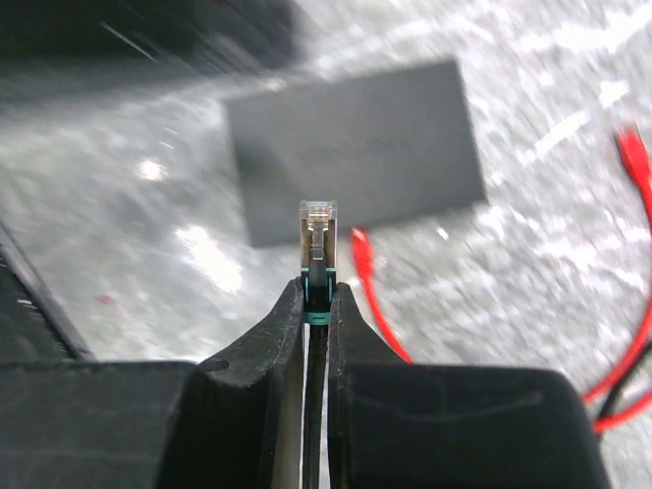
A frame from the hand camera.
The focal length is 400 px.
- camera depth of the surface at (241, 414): 4.8 centimeters
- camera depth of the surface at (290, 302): 11.8 centimeters
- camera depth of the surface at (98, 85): 28.7 centimeters
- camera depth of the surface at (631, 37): 29.1 centimeters
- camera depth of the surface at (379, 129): 26.2 centimeters
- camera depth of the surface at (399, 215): 26.1 centimeters
